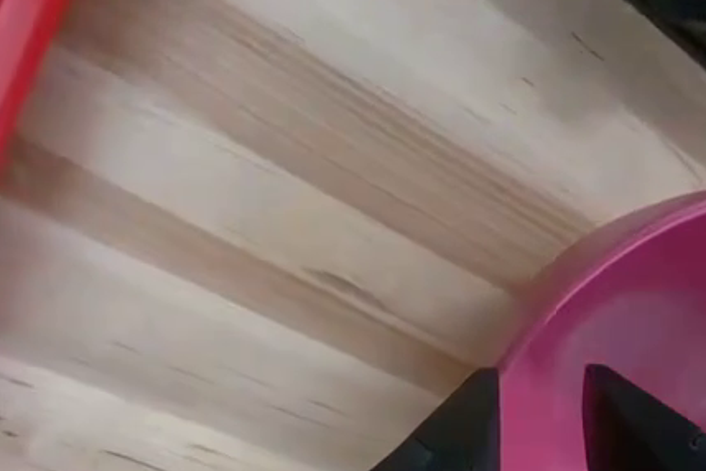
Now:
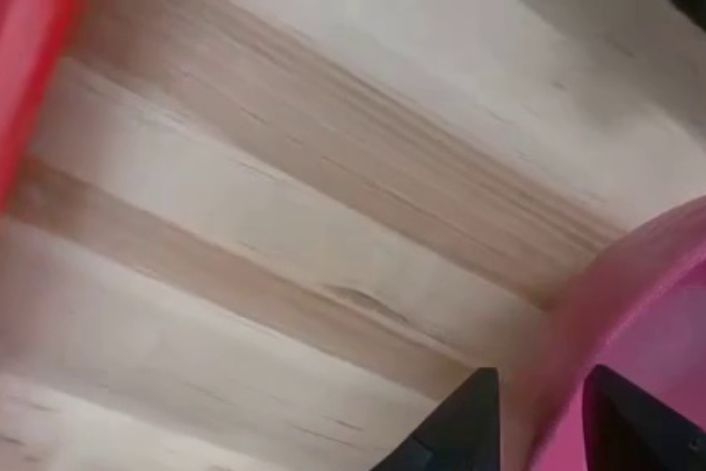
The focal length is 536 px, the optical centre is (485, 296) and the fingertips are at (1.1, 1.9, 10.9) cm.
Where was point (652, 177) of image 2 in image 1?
[620, 172]
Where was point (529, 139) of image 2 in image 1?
[504, 135]
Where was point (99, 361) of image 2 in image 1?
[81, 339]
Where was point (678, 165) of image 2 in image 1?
[645, 163]
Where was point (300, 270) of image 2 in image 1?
[283, 255]
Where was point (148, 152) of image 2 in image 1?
[131, 135]
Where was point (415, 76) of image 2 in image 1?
[398, 74]
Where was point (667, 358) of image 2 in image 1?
[634, 346]
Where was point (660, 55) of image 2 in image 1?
[626, 56]
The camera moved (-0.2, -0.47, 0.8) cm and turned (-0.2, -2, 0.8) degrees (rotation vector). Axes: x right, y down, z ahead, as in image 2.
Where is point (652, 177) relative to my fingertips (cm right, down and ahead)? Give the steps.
Match in image 1: (620, 172)
Lens distortion: small
With the camera's turn undone = (620, 172) rotated by (0.2, 2, -0.8) degrees = (638, 167)
Parallax in x = 638 − 652 = -14 px
Pixels from centre = 638 − 485 = 153 px
Depth = (focal length × move right − pixels from centre × move ahead) ÷ parallax = (536 × (-0.2) − 153 × 0.8) ÷ (-14) = (-107.2 − 122.4) ÷ (-14) = -229.6 ÷ (-14) = 16.4 cm
Right of the camera = (x − centre x) × depth ÷ focal length = (652 − 485) × 16.4 ÷ 536 = 5.1 cm
Down from the camera = (y − centre y) × depth ÷ focal length = (177 − 296) × 16.4 ÷ 536 = -3.6 cm
Offset = (right, down, depth) − fingertips = (5.1, -3.6, 16.4) − (1.1, 1.9, 10.9) = (4.0, -5.5, 5.5) cm
Is that point where the fingertips would close? no
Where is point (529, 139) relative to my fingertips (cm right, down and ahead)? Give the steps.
Match in image 1: (504, 135)
Lens distortion: small
With the camera's turn undone = (504, 135) rotated by (0.2, 2, -0.8) degrees = (521, 132)
Parallax in x = 521 − 529 = -8 px, too small to triangulate
Estimated depth ≈ 16.1 cm
Right of the camera = (x − centre x) × depth ÷ focal length = (529 − 485) × 16.1 ÷ 536 = 1.3 cm
Down from the camera = (y − centre y) × depth ÷ focal length = (139 − 296) × 16.1 ÷ 536 = -4.7 cm
Offset = (right, down, depth) − fingertips = (1.3, -4.7, 16.1) − (1.1, 1.9, 10.9) = (0.2, -6.6, 5.2) cm
Is that point where the fingertips would close? no
